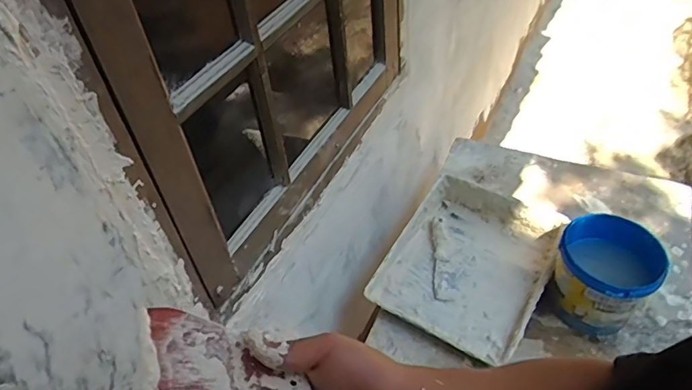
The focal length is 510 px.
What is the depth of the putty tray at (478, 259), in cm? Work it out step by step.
Endpoints: (511, 196), (440, 339)
Physical size ≈ 31.8 cm
Apparent size = sqrt((511 - 440)^2 + (339 - 196)^2) = 160 px
Distance = focal length * physical size / apparent size = 510 * 31.8 / 160 = 101.4 cm
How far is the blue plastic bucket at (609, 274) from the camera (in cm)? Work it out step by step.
Endpoints: (605, 212), (605, 335)
Physical size ≈ 22.1 cm
Apparent size = 335 - 212 = 123 px
Distance = focal length * physical size / apparent size = 510 * 22.1 / 123 = 91.6 cm
